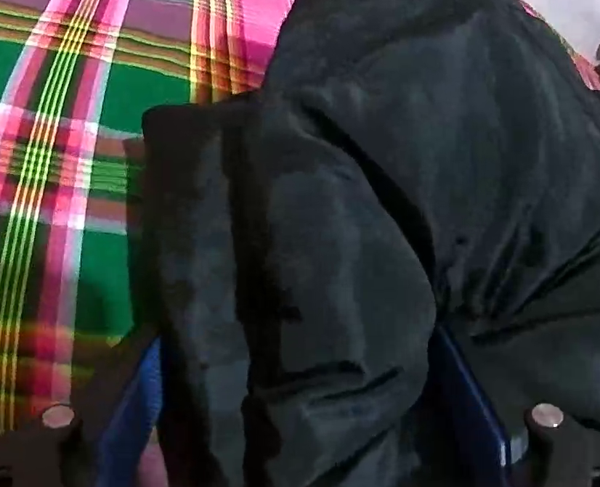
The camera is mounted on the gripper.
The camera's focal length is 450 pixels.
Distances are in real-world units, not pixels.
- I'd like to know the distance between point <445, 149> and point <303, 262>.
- 5.4 centimeters
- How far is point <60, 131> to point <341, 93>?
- 9.6 centimeters
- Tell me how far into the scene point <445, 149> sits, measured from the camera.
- 12.0 centimeters
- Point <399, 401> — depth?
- 9.9 centimeters
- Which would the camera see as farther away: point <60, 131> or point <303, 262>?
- point <60, 131>
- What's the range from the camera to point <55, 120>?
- 13.5 centimeters
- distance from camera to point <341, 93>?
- 11.3 centimeters
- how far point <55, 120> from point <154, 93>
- 4.4 centimeters
